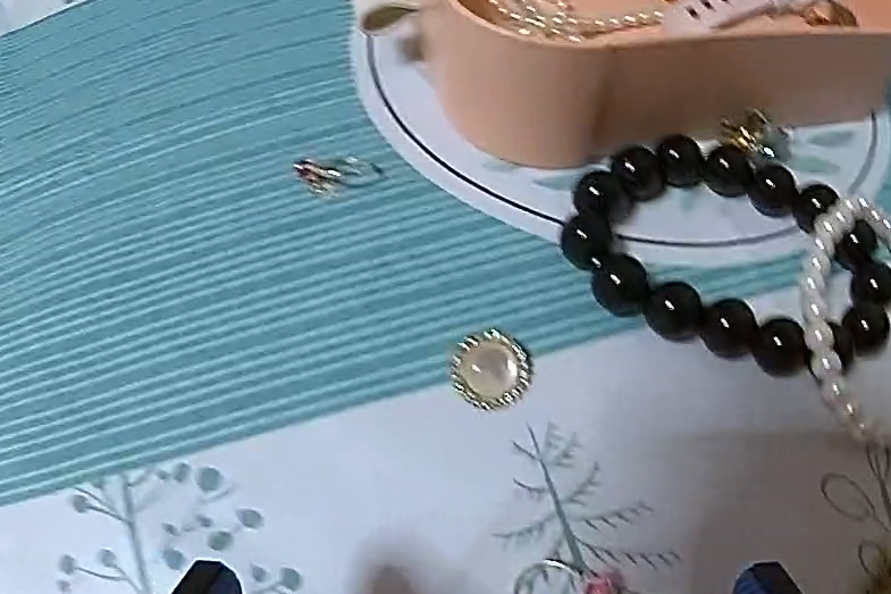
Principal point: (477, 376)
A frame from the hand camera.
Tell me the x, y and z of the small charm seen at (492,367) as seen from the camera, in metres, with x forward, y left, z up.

(0.178, -0.003, 0.005)

